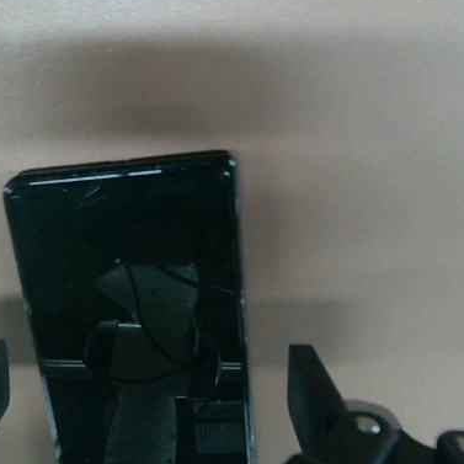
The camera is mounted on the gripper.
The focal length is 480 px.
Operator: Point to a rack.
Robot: no rack in view
